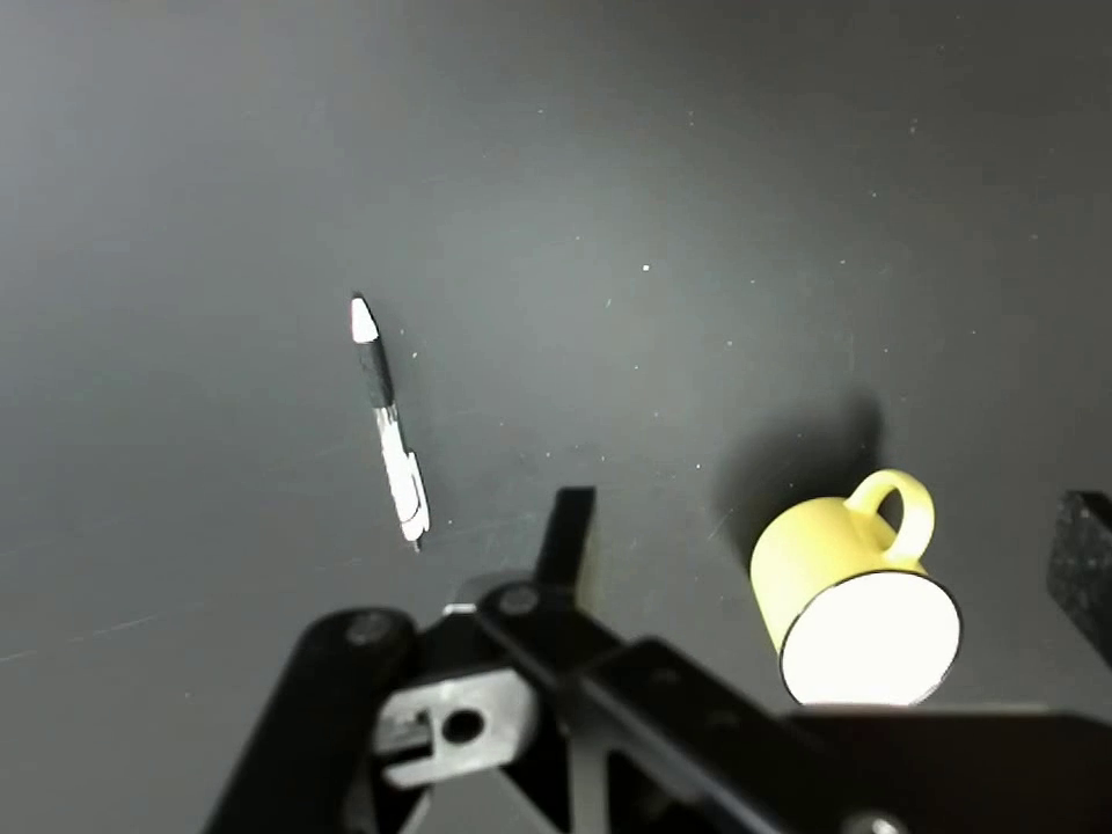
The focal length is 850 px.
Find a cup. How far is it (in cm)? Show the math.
Position in the image: (812, 549)
Edge pixels: (763, 619), (931, 578)
Span in the image = √((931 - 763)² + (619 - 578)²) = 173 px
True span ≈ 8.9 cm
Depth = focal length × true span / span in the image = 850 × 8.9 / 173 = 43.7 cm
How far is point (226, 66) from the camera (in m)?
0.354
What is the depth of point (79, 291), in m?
0.381
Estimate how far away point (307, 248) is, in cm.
38.9
